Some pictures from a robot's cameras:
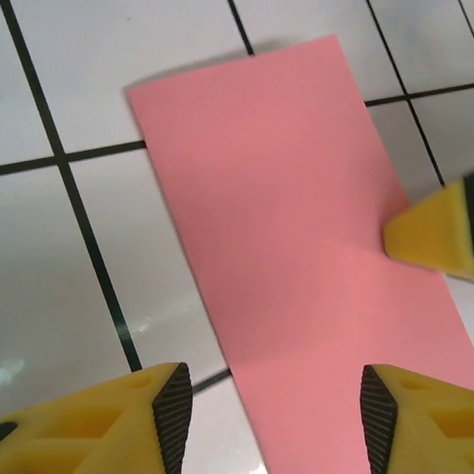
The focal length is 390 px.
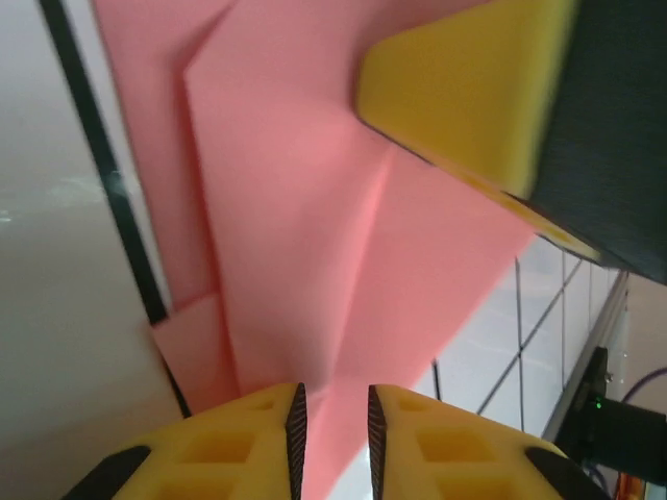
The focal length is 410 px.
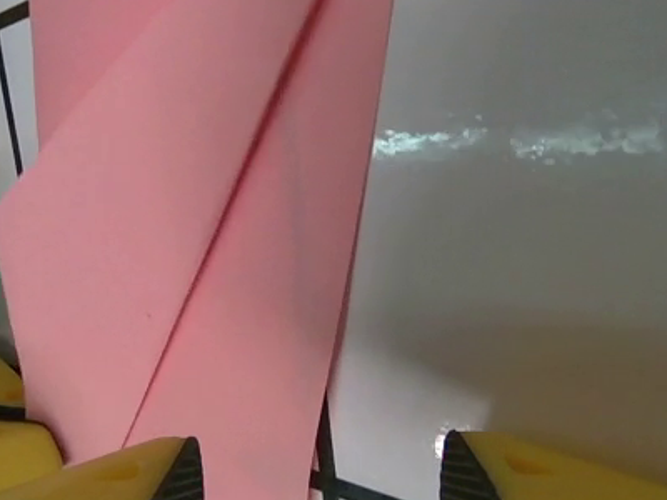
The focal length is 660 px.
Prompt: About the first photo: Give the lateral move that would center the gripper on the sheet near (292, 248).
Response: Right 0.008 m

